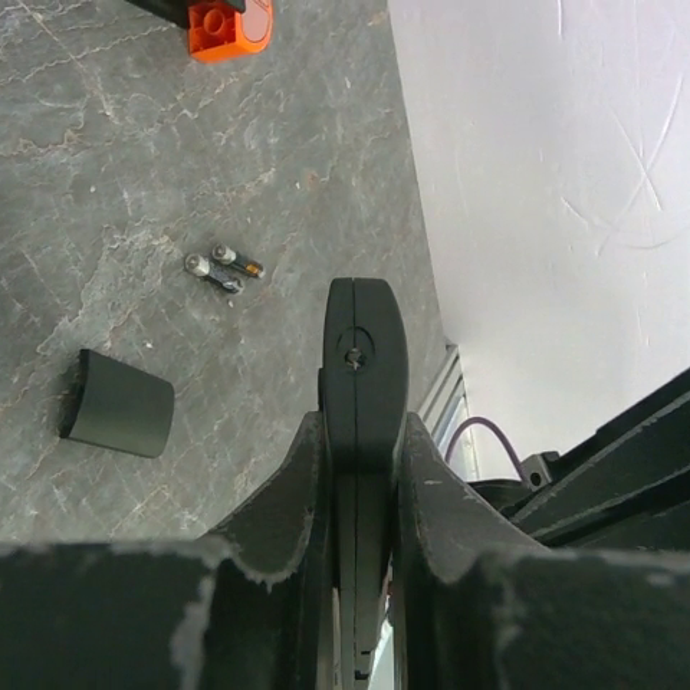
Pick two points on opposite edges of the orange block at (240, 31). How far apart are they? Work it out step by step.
Physical size ≈ 4.4 cm
Opposite edges: (189, 31), (270, 31)
Size in the image = 270 − 189 = 81 px
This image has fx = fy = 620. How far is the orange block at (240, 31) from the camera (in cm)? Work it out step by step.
Depth = focal length × physical size / size in the image = 620 × 4.4 / 81 = 33.7 cm
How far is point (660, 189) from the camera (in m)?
0.654
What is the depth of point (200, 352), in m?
0.337
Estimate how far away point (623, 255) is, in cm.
69.5
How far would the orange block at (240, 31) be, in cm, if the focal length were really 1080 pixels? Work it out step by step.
Depth = focal length × physical size / size in the image = 1080 × 4.4 / 81 = 58.7 cm
